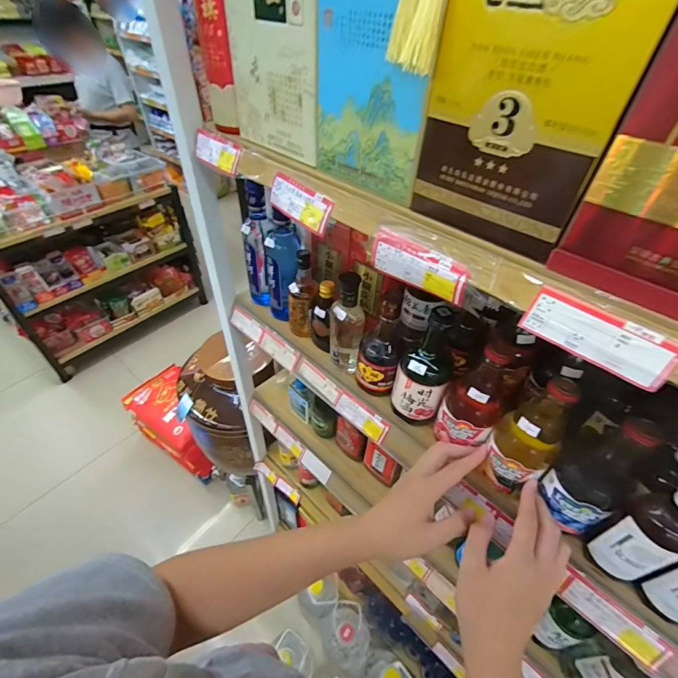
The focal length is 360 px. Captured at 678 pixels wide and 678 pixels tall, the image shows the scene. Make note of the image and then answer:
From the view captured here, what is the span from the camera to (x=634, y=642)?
365 mm

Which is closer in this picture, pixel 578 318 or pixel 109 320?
pixel 578 318

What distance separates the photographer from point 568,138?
227mm

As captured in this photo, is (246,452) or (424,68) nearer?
(424,68)

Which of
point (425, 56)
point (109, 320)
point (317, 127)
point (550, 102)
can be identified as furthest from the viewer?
point (109, 320)

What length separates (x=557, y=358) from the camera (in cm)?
46.9

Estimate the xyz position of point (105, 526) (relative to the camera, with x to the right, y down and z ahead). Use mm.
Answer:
(-1104, 886, 1705)

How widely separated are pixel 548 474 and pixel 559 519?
48mm

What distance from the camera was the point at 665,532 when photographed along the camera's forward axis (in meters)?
0.324

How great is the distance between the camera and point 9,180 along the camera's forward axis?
1.991m

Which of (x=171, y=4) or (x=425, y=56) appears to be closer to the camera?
(x=425, y=56)

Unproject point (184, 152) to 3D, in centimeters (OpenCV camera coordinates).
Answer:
(-22.1, -26.6, 51.4)

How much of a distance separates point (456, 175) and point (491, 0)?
10.1 cm

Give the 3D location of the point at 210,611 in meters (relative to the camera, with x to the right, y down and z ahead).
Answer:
(-0.142, 0.300, 0.398)

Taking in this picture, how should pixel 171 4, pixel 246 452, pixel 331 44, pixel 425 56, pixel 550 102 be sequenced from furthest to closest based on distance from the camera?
pixel 246 452 > pixel 171 4 > pixel 331 44 > pixel 425 56 > pixel 550 102

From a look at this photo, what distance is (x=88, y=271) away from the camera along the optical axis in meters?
1.979

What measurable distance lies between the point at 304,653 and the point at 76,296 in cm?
198.7

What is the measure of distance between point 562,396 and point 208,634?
450 millimetres

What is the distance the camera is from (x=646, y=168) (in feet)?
0.682

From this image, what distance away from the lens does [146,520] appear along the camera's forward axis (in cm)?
174.2

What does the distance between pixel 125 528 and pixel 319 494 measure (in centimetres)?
126.0

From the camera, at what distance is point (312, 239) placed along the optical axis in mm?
599

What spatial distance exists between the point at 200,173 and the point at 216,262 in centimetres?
15.3
